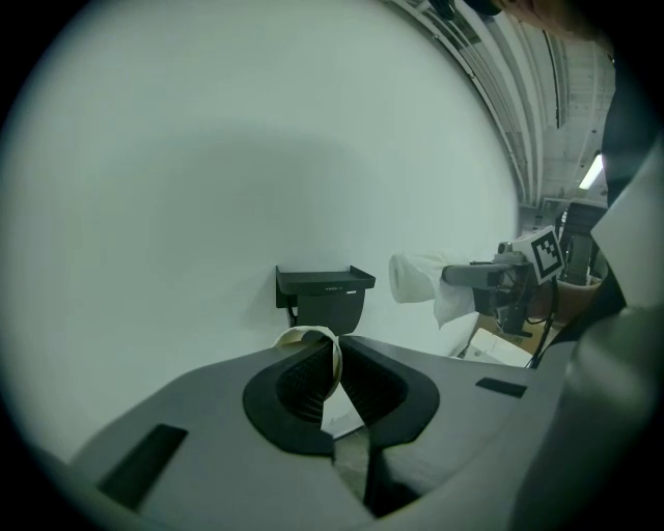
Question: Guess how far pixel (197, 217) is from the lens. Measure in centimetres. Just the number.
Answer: 22.0

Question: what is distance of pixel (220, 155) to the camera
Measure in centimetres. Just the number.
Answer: 21.0

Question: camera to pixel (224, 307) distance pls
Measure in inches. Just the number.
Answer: 10.8

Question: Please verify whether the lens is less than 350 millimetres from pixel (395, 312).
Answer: No.

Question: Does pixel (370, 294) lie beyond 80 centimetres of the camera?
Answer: No.

